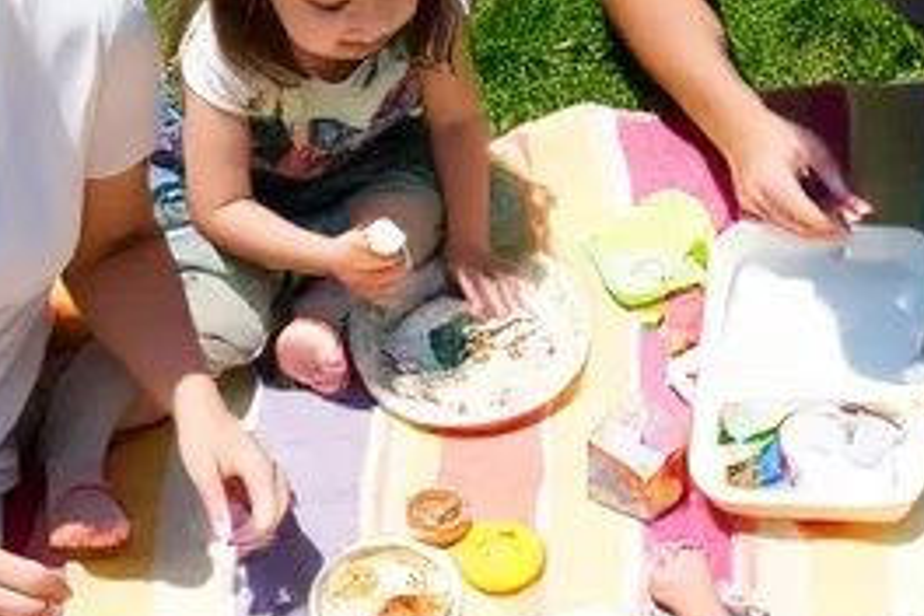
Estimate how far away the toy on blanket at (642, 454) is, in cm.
345.7
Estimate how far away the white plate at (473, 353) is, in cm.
365.0
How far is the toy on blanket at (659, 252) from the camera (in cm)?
378.7
